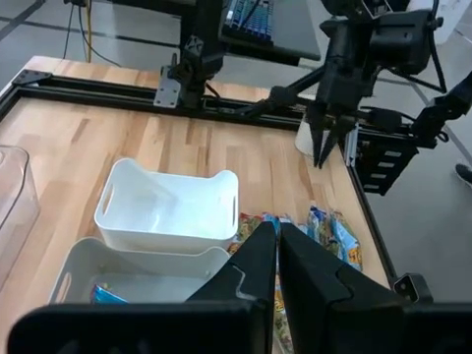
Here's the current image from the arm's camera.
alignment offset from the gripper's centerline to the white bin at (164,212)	left 15.0 centimeters and down 17.8 centimeters
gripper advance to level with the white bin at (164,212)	38.4 centimeters
